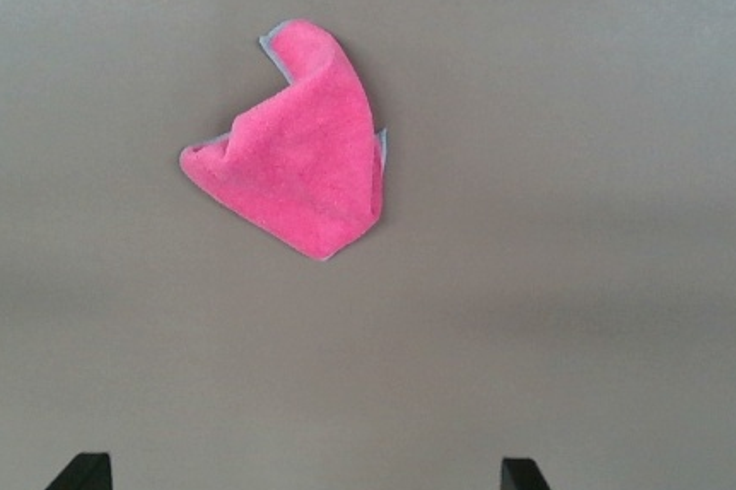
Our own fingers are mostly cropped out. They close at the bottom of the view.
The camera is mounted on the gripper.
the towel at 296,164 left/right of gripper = Left.
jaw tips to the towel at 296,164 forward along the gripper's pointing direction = 39 cm.
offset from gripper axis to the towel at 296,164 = Left: 3 cm, then up: 7 cm.
